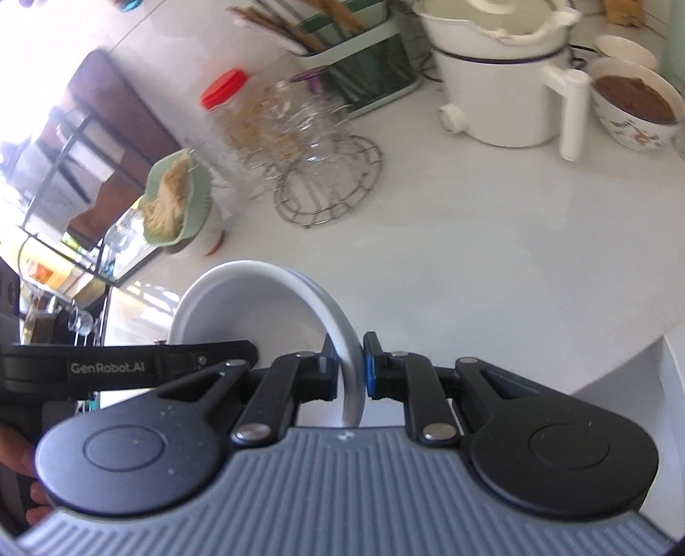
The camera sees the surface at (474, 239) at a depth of 31.4cm.
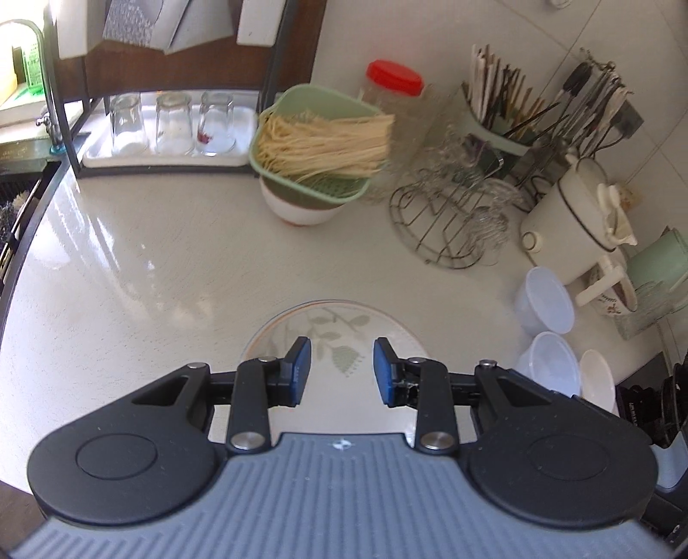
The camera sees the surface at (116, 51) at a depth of 26.6cm.
